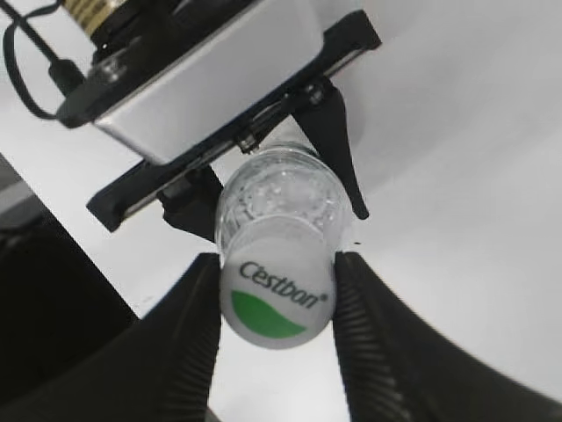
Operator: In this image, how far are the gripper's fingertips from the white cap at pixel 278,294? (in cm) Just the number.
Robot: 1.1
